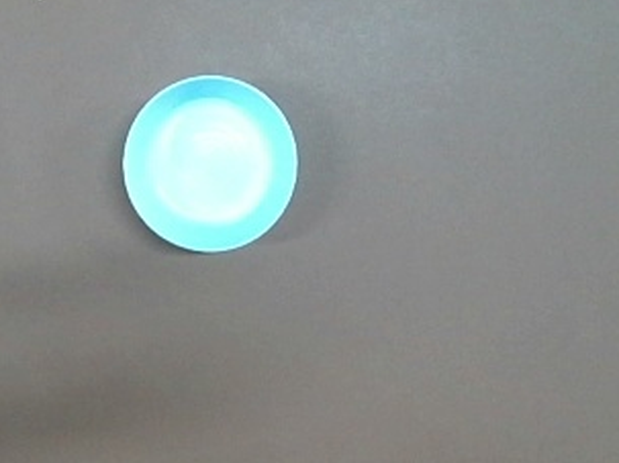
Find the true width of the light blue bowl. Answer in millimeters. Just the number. 123
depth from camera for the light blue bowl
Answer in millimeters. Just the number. 583
